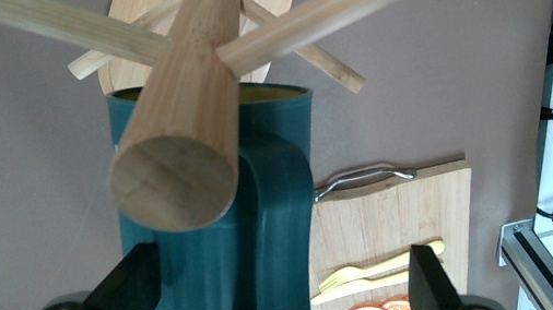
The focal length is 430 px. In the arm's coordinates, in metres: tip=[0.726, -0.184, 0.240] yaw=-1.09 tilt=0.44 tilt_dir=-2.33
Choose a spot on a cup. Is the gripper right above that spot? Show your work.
Cup: pixel (192, 258)
Going straight down, the gripper lands at: (284, 269)
Offset right in the image ≈ -0.030 m
Offset up in the image ≈ 0.027 m
Image right, in the arm's axes = (cos(yaw), sin(yaw)) = (cos(-1.09), sin(-1.09)) = (0.462, -0.887)
Image up, in the arm's axes = (-sin(yaw), cos(yaw)) = (0.887, 0.462)
Move = offset right * image right + offset up * image up = -0.030 * (0.462, -0.887) + 0.027 * (0.887, 0.462) = (0.010, 0.039) m
New position = tip + move = (0.726, -0.184) + (0.010, 0.039) = (0.736, -0.145) m
Length of the move = sqrt(0.010^2 + 0.039^2) = 0.040 m
Lined up (within 0.02 m)? 0.040 >= 0.02, so no
